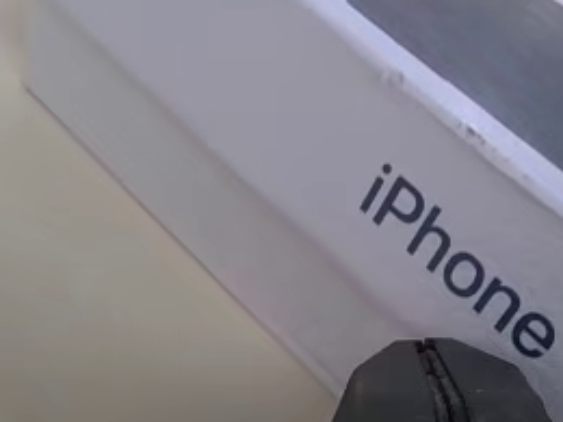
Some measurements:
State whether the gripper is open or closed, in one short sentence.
The gripper looks closed, with its dark fingertips pressed together.

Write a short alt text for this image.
A close-up from a gripper camera shows a white box with dark lettering on its side, resting on a pale surface.

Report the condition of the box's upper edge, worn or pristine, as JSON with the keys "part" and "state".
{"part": "upper edge of the box", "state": "worn"}

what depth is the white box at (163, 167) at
The depth is 12.7 cm.

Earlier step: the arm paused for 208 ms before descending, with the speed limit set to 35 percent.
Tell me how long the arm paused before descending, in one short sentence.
The arm paused for 208 ms before descending.

